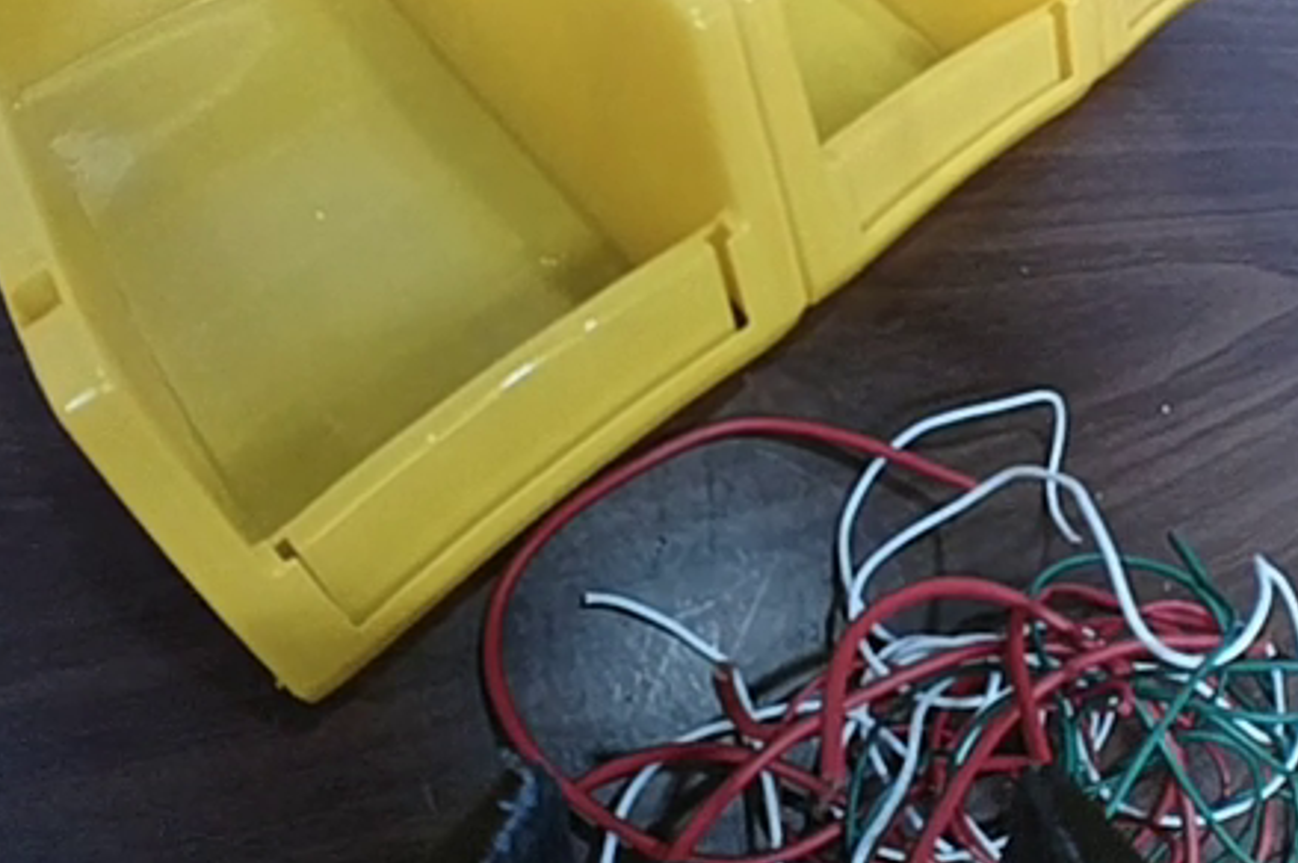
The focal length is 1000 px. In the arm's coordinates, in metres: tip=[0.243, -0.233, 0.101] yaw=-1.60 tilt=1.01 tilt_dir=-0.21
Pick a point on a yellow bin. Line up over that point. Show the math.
Yellow bin: pixel (359, 134)
Going straight down, the gripper lands at: (667, 828)
Offset right in the picture ≈ -0.082 m
Offset up in the picture ≈ 0.143 m
Picture right, in the arm's axes = (cos(yaw), sin(yaw)) = (cos(-1.60), sin(-1.60)) = (-0.029, -1.000)
Picture up, in the arm's axes = (-sin(yaw), cos(yaw)) = (1.000, -0.029)
Move = offset right * picture right + offset up * picture up = -0.082 * (-0.029, -1.000) + 0.143 * (1.000, -0.029) = (0.145, 0.078) m
New position = tip + move = (0.243, -0.233) + (0.145, 0.078) = (0.388, -0.155) m
Length of the move = sqrt(0.145^2 + 0.078^2) = 0.165 m
Already lined up (within 0.02 m)? 0.165 >= 0.02, so no
